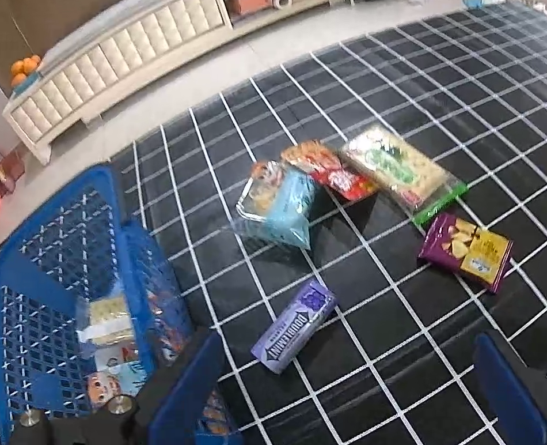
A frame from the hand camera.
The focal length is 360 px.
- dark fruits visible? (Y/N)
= N
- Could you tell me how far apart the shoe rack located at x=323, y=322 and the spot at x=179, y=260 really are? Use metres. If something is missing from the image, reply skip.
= skip
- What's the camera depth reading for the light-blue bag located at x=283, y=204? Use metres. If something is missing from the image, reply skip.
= 0.303
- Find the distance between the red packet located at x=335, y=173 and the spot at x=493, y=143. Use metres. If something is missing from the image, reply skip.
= 0.178
